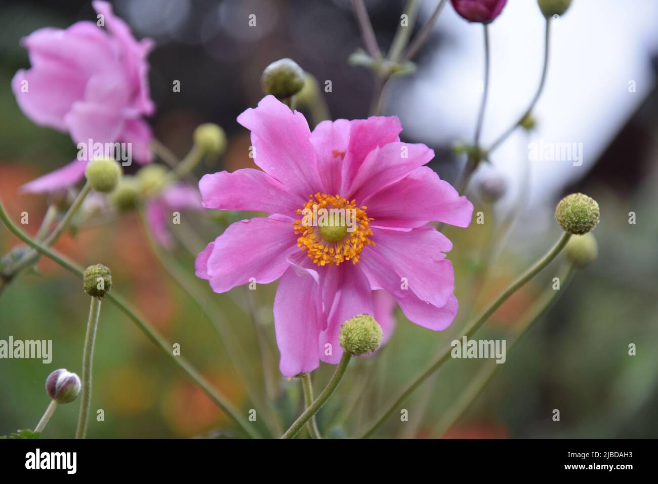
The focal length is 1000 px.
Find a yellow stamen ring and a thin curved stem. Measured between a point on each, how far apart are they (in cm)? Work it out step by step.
Yellow stamen ring: at (333, 230), depth ~ 25.0 cm
Thin curved stem: at (471, 331), depth ~ 25.0 cm
Offset in the image plane ~ 4.3 cm
Depth offset = 25.0 - 25.0 = 0.0 cm
Total distance = sqrt(offset in the image plane**2 + depth offset**2) = sqrt(4.3**2 + 0.0**2) = 4.3 cm
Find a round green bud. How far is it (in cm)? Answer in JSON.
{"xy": [282, 79], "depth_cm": 24.3}
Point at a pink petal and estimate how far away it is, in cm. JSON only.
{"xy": [297, 322], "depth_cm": 23.6}
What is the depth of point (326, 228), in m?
0.250
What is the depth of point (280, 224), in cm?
24.9
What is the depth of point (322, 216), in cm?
25.4
